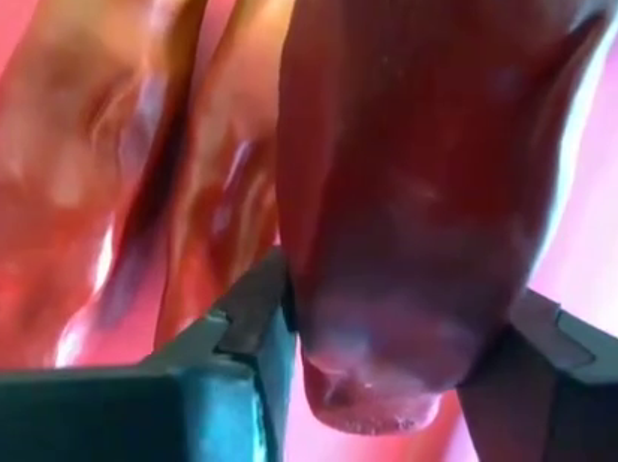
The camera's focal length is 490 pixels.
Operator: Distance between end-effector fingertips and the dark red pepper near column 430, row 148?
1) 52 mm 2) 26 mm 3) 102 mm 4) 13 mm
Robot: 1)
